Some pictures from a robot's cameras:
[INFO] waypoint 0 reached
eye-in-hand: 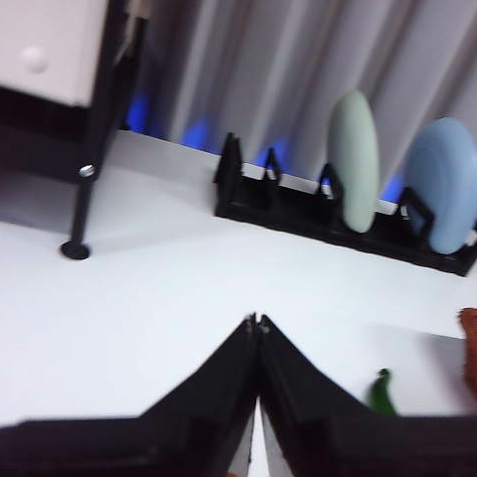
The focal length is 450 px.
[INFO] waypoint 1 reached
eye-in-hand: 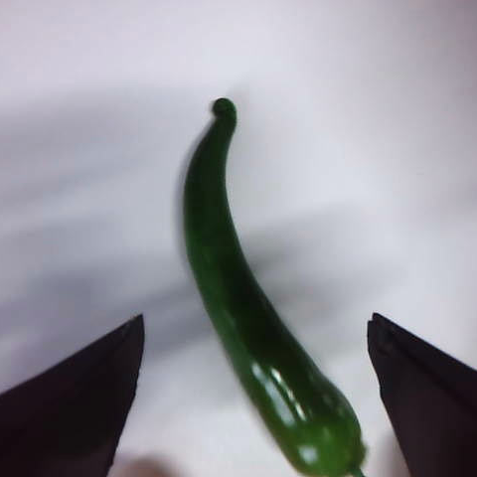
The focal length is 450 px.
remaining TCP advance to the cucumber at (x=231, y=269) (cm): 4.9
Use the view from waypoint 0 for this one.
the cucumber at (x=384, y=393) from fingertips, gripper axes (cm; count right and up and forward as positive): [11.2, -19.5, 21.1]
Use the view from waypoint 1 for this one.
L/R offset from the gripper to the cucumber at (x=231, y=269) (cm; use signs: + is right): -1.0
